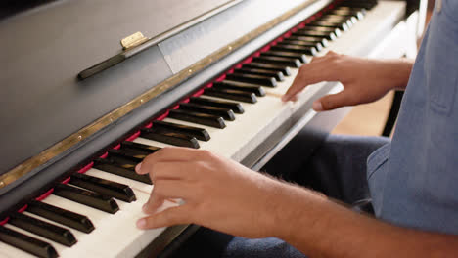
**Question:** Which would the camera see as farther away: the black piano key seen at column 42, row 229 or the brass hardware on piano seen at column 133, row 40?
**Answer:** Probably the brass hardware on piano.

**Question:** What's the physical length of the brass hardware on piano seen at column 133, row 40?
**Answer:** It measures roughly 4 cm.

